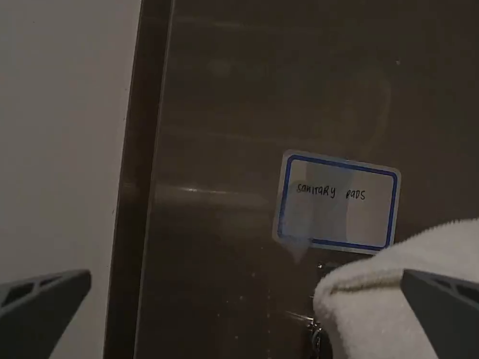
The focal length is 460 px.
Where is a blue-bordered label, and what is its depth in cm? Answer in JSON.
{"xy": [337, 200], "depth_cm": 29.9}
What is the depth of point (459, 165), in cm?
32.4
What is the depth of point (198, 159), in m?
0.281
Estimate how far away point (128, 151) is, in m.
0.297
